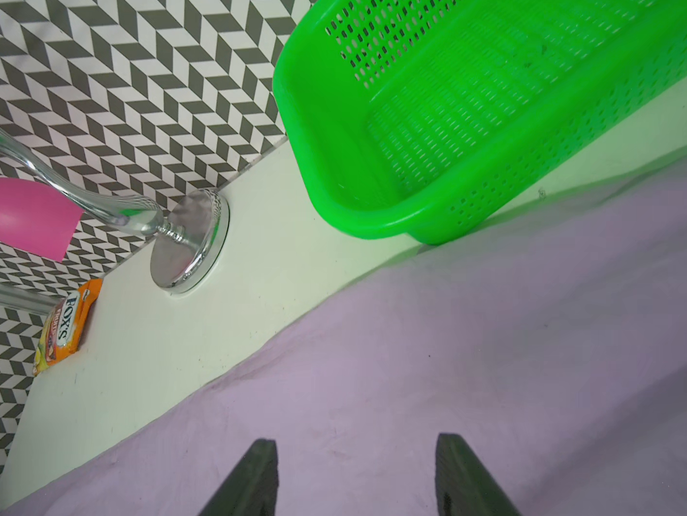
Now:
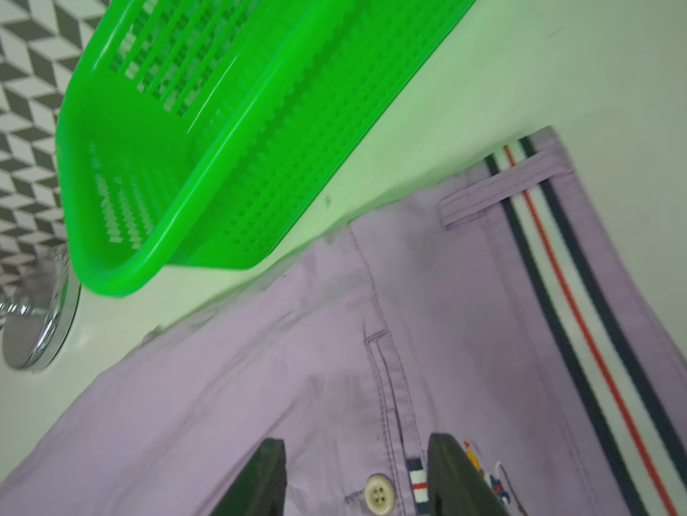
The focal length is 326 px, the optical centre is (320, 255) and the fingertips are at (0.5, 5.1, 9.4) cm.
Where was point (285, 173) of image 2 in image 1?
[535, 154]
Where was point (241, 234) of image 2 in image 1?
[468, 206]
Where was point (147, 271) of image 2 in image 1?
[409, 223]
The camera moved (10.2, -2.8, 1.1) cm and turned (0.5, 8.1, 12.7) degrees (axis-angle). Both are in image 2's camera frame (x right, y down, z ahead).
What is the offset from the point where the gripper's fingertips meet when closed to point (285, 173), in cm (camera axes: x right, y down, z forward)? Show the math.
Match in image 1: (535, 154)
Lens distortion: small
Without the rotation = (535, 154) rotated by (-0.5, -8.1, -12.7) degrees = (450, 128)
Shift in x = 450 - 285 = 165 px
Pixels from centre = 450 - 320 = 130 px
Depth = (focal length × move right - pixels from centre × move ahead) / shift = (326 × 10.2 - 130 × 1.1) / 165 = (3325.2 - 143) / 165 = 3182.2 / 165 = 19.3 cm
Right of the camera ≈ -2.1 cm
Down from the camera ≈ -4.5 cm
Offset = (right, down, depth) - fingertips = (-2.1, -4.5, 19.3) - (0.5, 5.1, 9.4) = (-2.6, -9.6, 9.9) cm
Would the fingertips close on that exact spot? no
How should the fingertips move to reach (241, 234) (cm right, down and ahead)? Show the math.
Match in image 1: (468, 206)
Lens distortion: small
Without the rotation = (468, 206) rotated by (-0.5, -8.1, -12.7) degrees = (403, 186)
Shift in x = 403 - 241 = 162 px
Pixels from centre = 403 - 320 = 83 px
Depth = (focal length × move right - pixels from centre × move ahead) / shift = (326 × 10.2 - 83 × 1.1) / 162 = (3325.2 - 91.3) / 162 = 3233.9 / 162 = 20.0 cm
Right of the camera = (x - centre x) × depth / focal length = (241 - 320) × 20.0 / 326 = -4.8 cm
Down from the camera = (y - centre y) × depth / focal length = (234 - 255) × 20.0 / 326 = -1.3 cm
Offset = (right, down, depth) - fingertips = (-4.8, -1.3, 20.0) - (0.5, 5.1, 9.4) = (-5.3, -6.4, 10.6) cm
Would the fingertips close on that exact spot? no
